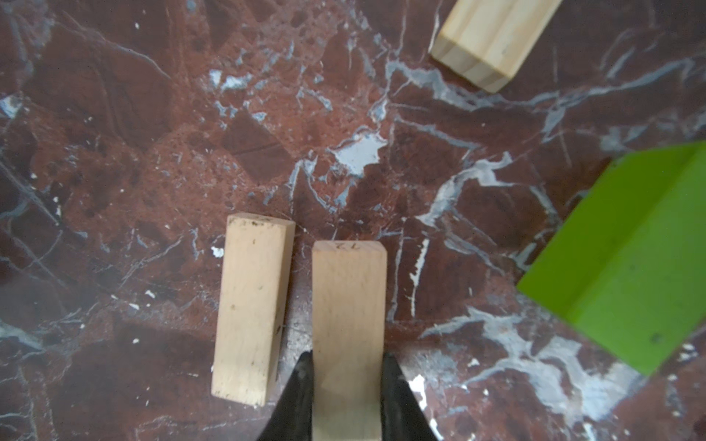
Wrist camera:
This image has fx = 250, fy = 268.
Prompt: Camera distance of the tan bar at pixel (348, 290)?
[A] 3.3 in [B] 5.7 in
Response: A

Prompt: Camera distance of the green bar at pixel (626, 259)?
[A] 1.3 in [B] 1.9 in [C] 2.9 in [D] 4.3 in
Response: C

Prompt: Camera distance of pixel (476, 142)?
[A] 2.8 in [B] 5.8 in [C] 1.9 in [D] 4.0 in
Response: D

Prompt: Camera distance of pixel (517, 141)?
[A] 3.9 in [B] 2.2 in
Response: A

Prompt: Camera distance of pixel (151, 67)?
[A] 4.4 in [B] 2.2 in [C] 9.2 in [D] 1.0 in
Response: A

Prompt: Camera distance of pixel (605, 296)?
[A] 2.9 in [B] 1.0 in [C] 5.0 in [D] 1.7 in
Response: A

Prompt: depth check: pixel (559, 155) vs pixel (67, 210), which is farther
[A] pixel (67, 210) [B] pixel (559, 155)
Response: A

